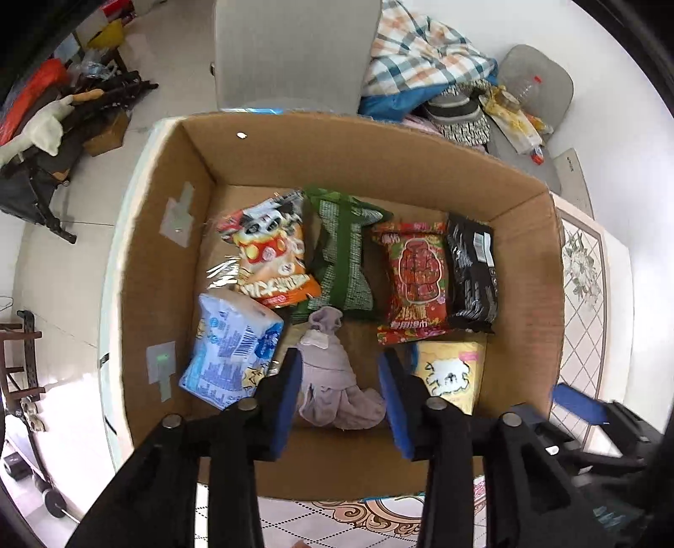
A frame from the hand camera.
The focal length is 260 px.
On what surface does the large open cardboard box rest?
A table with a patterned top
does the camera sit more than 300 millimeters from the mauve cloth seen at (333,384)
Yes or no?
no
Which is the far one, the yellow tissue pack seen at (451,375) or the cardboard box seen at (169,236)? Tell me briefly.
The yellow tissue pack.
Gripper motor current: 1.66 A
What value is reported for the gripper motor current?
The reported gripper motor current is 1.66 A.
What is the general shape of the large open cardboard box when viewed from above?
The box is roughly rectangular.
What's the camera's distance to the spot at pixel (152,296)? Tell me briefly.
Somewhere near 152 millimeters.
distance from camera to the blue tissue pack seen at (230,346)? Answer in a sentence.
I'd estimate 174 millimeters.
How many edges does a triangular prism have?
A triangular prism has nine edges.
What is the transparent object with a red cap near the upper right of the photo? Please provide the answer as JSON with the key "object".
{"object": "plastic bottle"}
